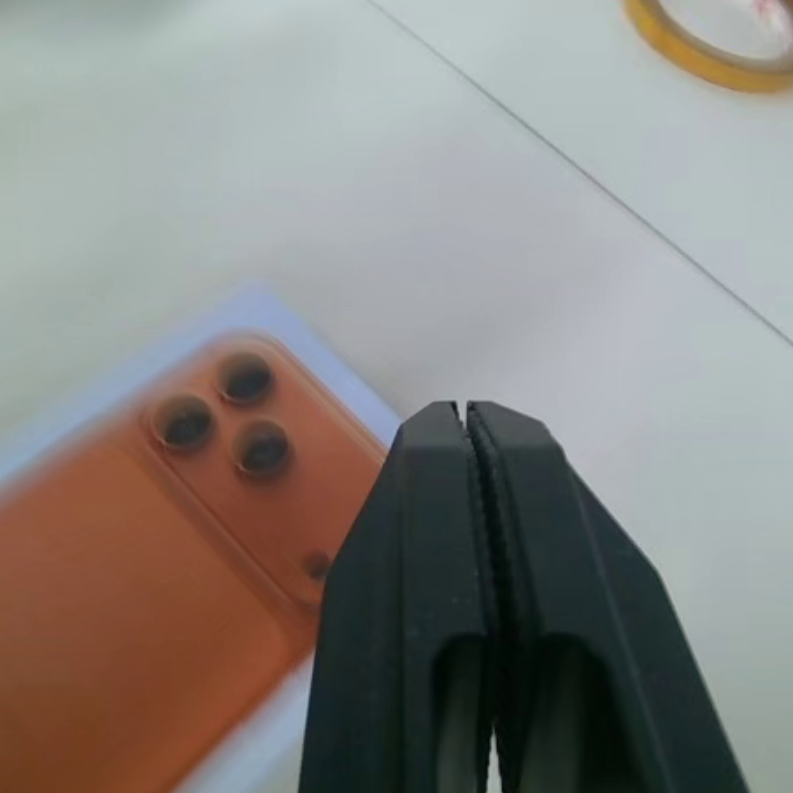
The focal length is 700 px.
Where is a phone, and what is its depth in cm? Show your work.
Position in the image: (248, 485)
Edge pixels: (12, 483), (212, 748)
Apparent size = sqrt((212 - 12)^2 + (748 - 483)^2) = 332 px
Physical size: about 8.6 cm
Depth = focal length * physical size / apparent size = 700 * 8.6 / 332 = 18.1 cm
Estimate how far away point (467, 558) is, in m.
0.06
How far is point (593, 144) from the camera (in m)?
0.30
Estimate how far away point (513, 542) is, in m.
0.07
